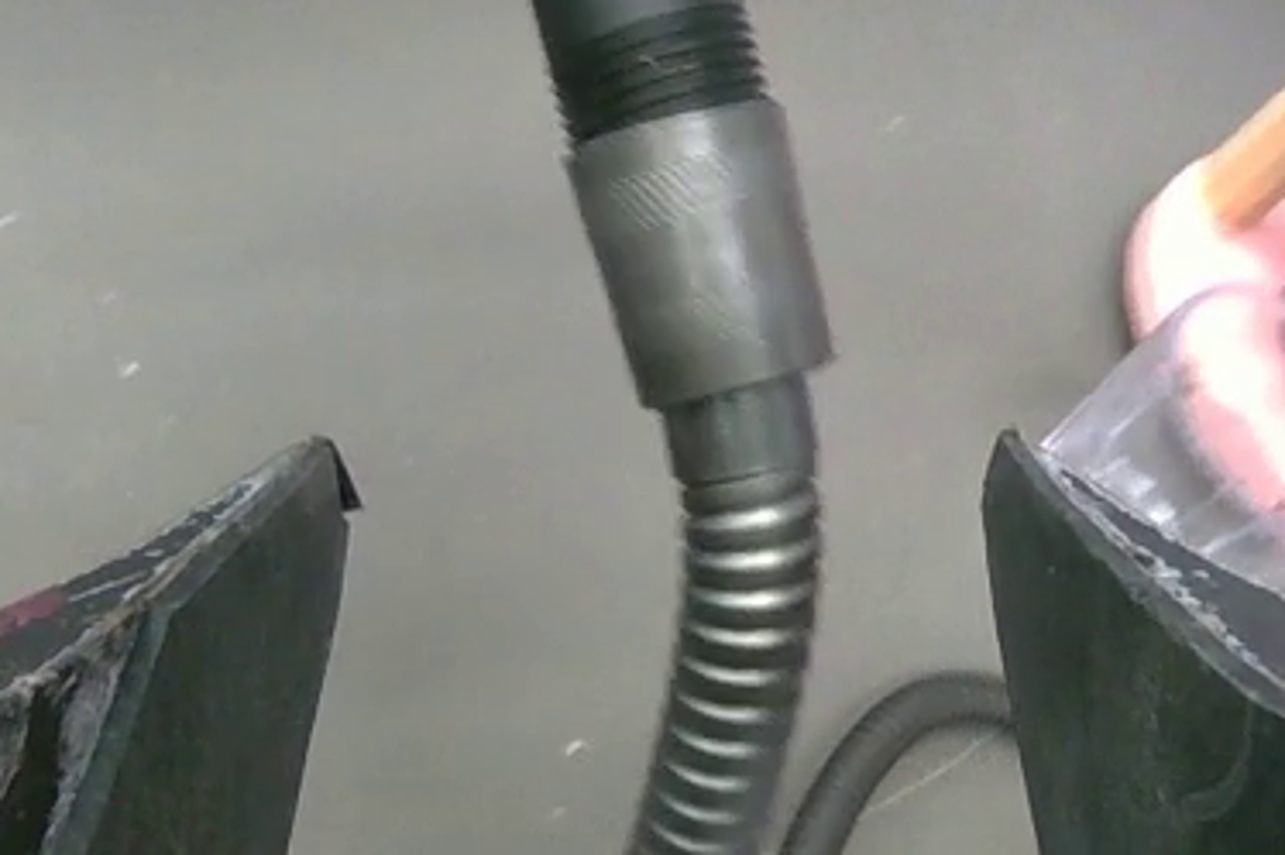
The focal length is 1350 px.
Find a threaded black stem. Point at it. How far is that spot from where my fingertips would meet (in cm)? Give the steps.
Where the fingertips would meet: at (670, 479), depth ≈ 14.9 cm
Threaded black stem: at (692, 60), depth ≈ 12.7 cm
Forward = object depth − fingertip depth = 12.7 − 14.9 = -2.2 cm
Right of the fingertips ≈ 0.3 cm
Down from the fingertips ≈ -4.2 cm
Straight-line distance = √(forward² + right² + down²) = √((-2.2)² + 0.3² + (-4.2)²) = 4.8 cm
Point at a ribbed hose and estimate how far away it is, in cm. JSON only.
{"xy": [747, 527], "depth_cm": 13.0}
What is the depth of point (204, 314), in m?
0.346
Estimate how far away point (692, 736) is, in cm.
13.2
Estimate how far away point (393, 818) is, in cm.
29.8
